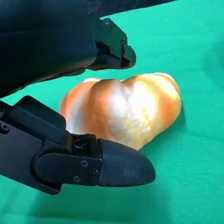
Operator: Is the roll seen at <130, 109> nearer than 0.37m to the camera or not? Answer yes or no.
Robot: Yes
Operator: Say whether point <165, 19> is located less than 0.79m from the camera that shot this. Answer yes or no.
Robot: Yes
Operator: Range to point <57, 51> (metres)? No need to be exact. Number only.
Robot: 0.07
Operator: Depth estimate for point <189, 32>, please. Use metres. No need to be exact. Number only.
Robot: 0.30
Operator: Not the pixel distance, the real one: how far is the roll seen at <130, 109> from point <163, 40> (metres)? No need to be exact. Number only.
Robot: 0.20
